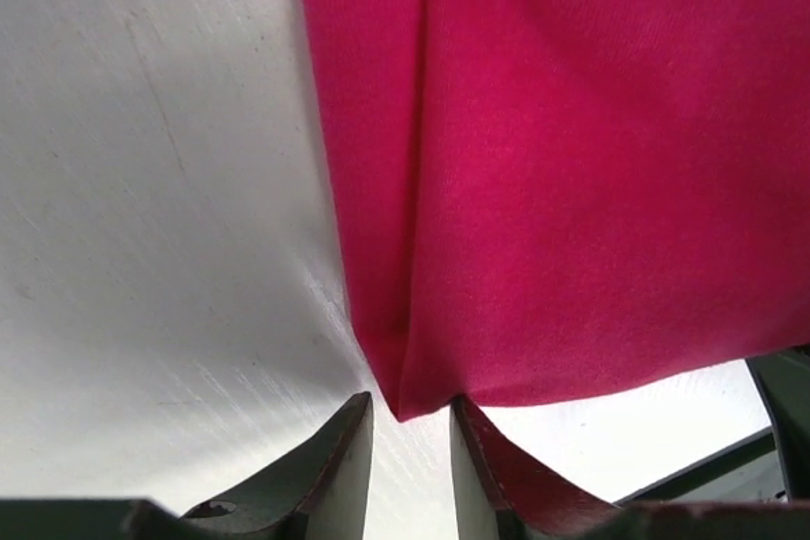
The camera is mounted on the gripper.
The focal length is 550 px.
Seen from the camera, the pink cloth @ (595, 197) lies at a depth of 12 centimetres.
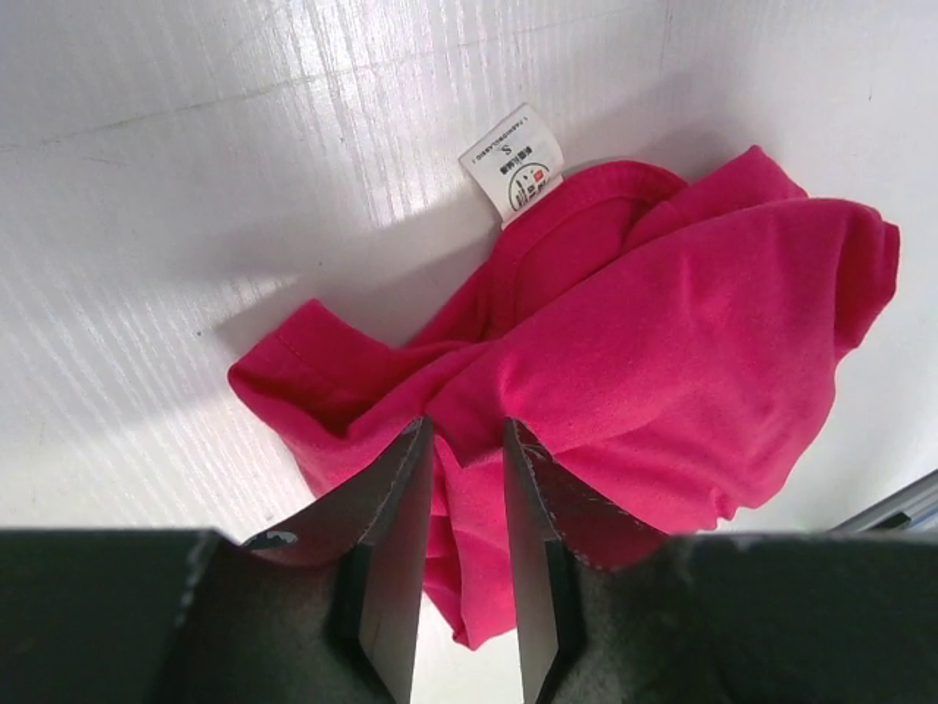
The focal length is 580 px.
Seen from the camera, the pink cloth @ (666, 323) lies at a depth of 16 centimetres.
